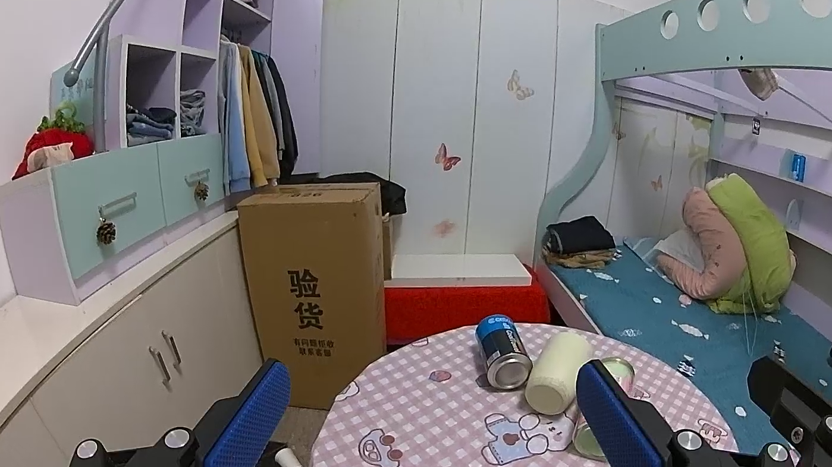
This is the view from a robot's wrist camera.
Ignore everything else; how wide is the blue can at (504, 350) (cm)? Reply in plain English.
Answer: A grasp on the blue can at (504, 350) requires a jaw opening of about 5.7 centimeters.
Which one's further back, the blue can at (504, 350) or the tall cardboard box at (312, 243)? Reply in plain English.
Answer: Of the pair the blue can at (504, 350) and the tall cardboard box at (312, 243), the one farther out is the tall cardboard box.
